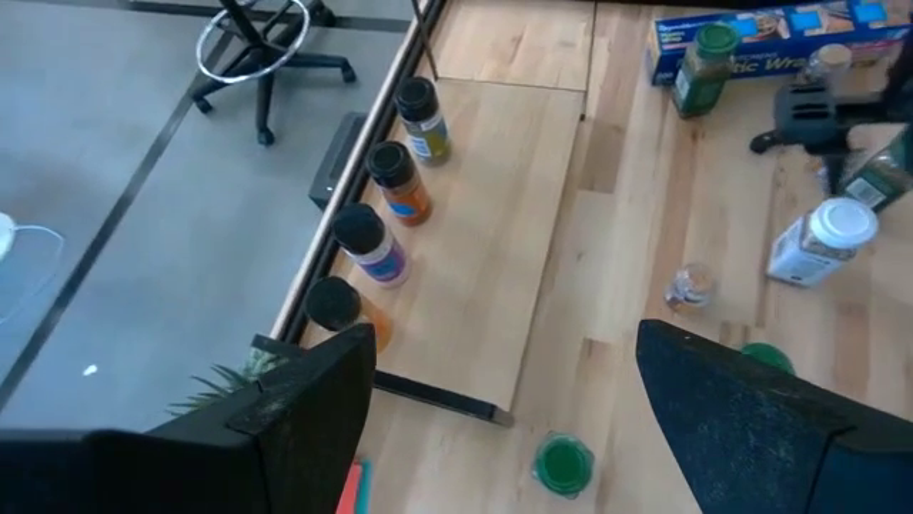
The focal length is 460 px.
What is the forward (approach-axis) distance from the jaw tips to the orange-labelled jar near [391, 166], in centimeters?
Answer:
35.1
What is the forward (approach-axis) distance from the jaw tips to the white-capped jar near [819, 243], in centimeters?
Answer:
29.0
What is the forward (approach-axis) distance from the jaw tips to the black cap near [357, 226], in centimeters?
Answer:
30.5
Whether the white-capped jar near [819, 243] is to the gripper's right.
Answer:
Yes
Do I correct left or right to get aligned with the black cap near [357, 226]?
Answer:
left
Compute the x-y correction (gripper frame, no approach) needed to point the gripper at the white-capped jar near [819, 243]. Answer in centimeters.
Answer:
right: 30.8, then down: 6.8
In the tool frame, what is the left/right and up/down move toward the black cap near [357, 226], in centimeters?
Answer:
left: 10.3, then down: 5.7
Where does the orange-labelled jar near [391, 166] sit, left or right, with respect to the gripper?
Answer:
left
